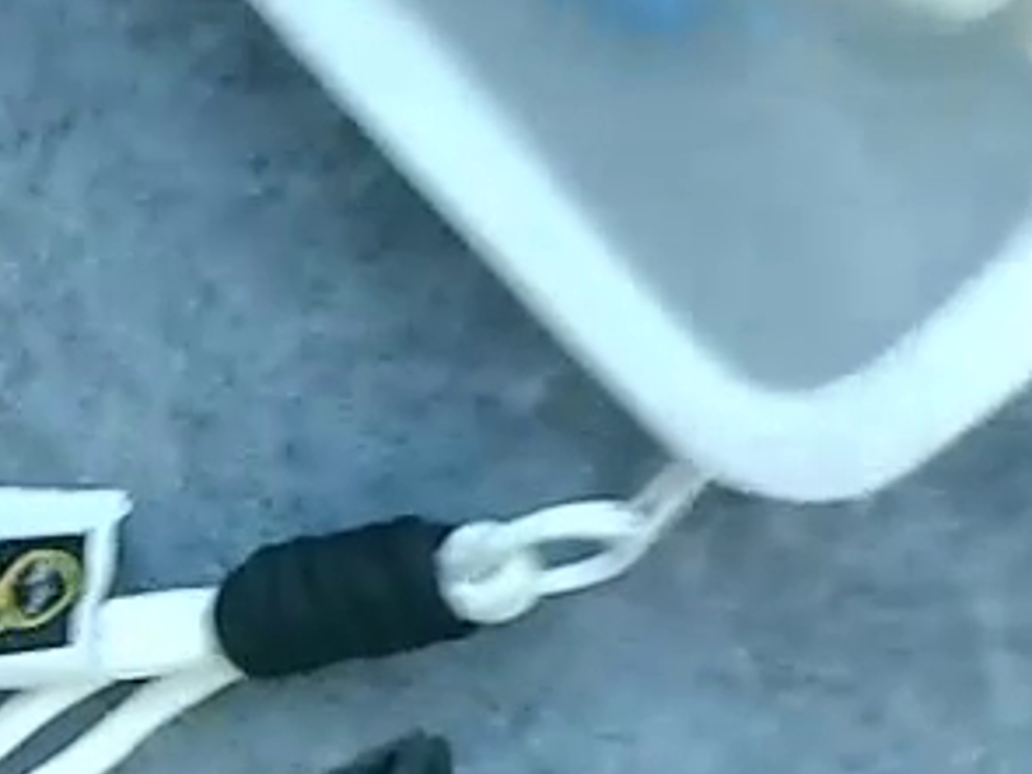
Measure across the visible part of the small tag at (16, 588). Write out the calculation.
Real size ≈ 2.6 cm
Endpoints: (14, 684), (20, 491)
Size in pixels = √((20 − 14)² + (684 − 491)²) = 193 px
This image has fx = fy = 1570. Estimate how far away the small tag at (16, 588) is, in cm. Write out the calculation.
Depth = focal length × real size / size in pixels = 1570 × 2.6 / 193 = 21.2 cm
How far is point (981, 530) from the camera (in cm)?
19.3
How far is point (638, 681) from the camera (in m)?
0.206
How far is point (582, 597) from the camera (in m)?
0.206
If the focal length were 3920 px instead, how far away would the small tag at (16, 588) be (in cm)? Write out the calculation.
Depth = focal length × real size / size in pixels = 3920 × 2.6 / 193 = 52.8 cm
